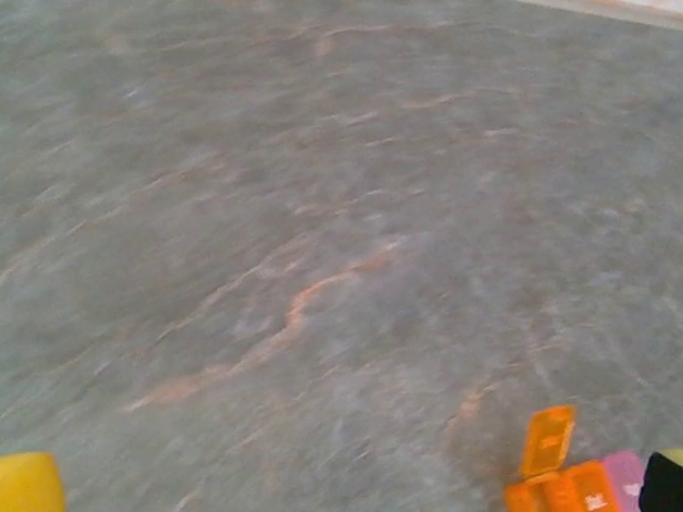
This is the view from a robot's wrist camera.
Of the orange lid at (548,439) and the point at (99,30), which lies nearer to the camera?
the orange lid at (548,439)

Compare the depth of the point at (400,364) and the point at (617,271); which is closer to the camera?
the point at (400,364)

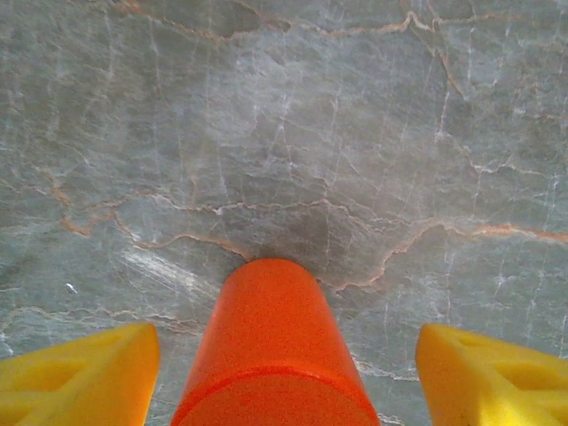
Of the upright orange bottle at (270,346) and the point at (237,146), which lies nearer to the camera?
the upright orange bottle at (270,346)

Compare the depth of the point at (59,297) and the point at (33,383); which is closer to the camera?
the point at (33,383)

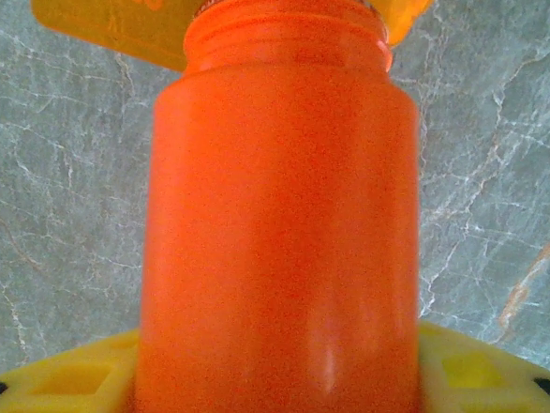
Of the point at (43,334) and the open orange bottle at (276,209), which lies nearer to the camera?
the open orange bottle at (276,209)

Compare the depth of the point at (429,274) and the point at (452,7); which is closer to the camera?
the point at (452,7)

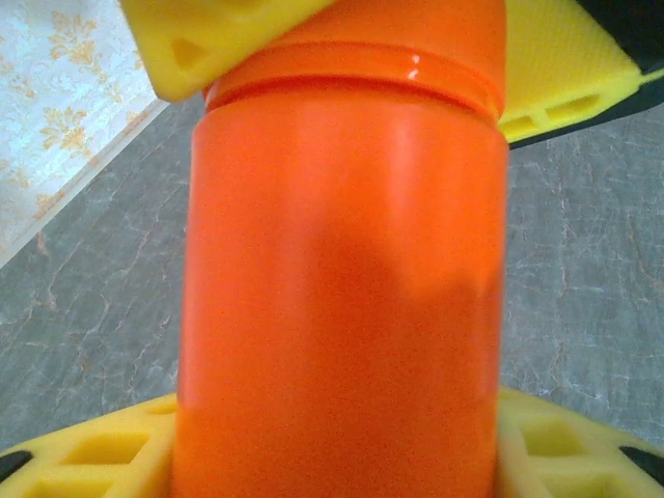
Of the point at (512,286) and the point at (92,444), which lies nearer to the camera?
the point at (92,444)

